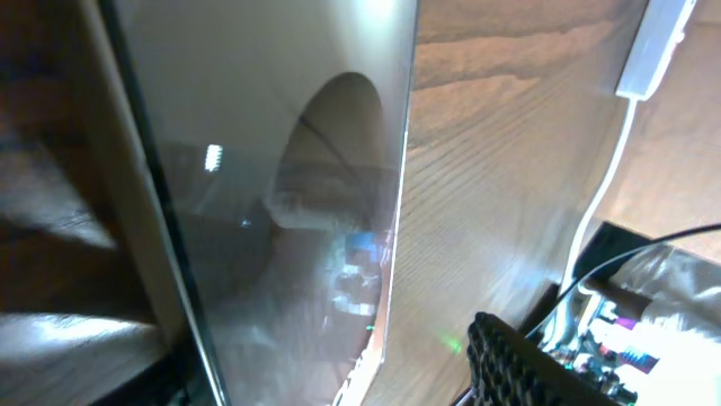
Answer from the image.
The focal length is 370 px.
The range from the camera to the spot at (451, 211) is 0.173 meters.
The distance between the lens and the spot at (204, 237) is 0.069 meters.
Between the spot at (686, 149) and the spot at (394, 303), the greater distance from the camera belongs to the spot at (686, 149).
The spot at (686, 149) lies at a distance from the spot at (330, 140) of about 0.836 meters.
The spot at (570, 227) is at a depth of 0.469 meters.
In the real scene, the spot at (451, 211) and the spot at (394, 303) are separated by 0.050 meters, point to point.
From the lens, the spot at (330, 140) is about 0.091 meters away.
